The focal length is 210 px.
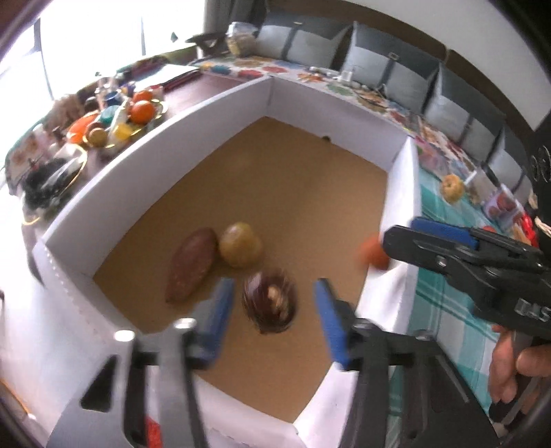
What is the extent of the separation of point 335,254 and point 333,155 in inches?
7.99

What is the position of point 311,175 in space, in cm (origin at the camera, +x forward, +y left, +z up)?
(33.0, -6.2, 8.5)

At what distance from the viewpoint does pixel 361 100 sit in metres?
0.801

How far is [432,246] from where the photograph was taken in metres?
0.093

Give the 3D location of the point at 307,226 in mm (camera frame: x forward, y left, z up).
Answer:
(275, -46, 2)

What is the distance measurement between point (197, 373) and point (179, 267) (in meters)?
0.110

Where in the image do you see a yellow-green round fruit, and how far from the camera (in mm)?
(240, 245), 204 mm

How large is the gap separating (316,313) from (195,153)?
0.270 metres

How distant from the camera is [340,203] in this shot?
30.6 cm

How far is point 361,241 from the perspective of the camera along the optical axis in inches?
10.86

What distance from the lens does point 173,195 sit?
10.63 inches

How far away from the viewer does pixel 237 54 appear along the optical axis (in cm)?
96.2

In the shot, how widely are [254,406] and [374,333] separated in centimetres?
17.0

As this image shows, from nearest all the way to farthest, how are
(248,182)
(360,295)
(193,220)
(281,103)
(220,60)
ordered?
1. (360,295)
2. (193,220)
3. (248,182)
4. (281,103)
5. (220,60)

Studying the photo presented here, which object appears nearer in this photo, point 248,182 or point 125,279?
point 125,279

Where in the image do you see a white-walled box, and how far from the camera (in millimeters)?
(214, 114), 272 millimeters

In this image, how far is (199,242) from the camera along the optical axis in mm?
207

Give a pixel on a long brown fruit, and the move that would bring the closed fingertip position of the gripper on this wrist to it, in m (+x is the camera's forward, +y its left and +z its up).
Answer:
(193, 264), offset (0.068, 0.078, -0.001)

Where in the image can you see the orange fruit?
[374, 255]

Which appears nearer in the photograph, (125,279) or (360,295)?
(125,279)

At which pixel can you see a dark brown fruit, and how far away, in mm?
(270,302), 108 mm

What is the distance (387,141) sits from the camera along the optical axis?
32.9 centimetres
